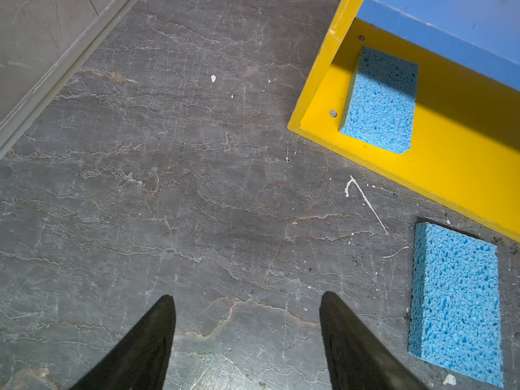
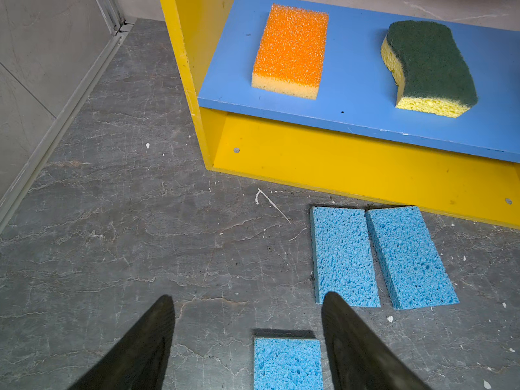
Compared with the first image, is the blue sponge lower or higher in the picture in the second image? lower
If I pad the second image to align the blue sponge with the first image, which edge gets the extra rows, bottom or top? bottom
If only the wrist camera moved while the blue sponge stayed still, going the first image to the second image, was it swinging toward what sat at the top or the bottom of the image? the top
